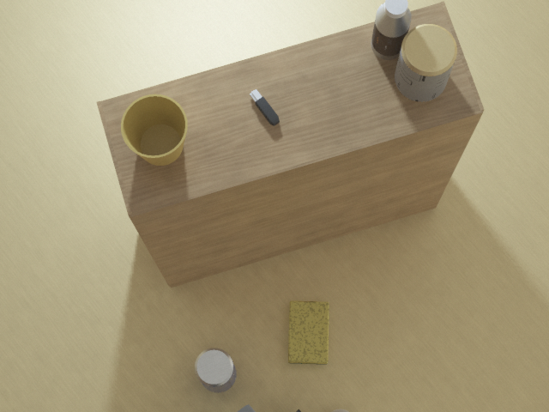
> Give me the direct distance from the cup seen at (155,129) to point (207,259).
Approximately 1.4 ft.
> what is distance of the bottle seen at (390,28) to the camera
I'd estimate 5.0 ft.
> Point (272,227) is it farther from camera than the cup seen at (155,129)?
yes
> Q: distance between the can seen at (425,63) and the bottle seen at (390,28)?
Roughly 0.2 ft.
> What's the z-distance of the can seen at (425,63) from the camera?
Its depth is about 4.9 ft.
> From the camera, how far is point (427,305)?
6.8 ft.
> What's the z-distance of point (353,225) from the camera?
6.8 ft from the camera.
